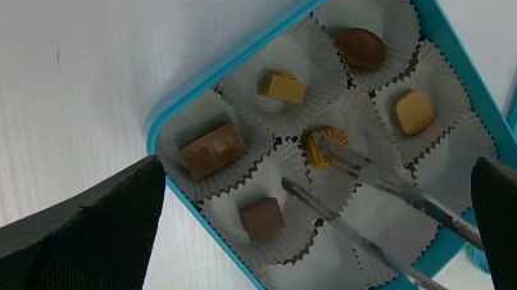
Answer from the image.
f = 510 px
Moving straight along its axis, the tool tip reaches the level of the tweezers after 4 inches.
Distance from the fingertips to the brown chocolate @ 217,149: 6 inches.
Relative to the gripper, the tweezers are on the right.
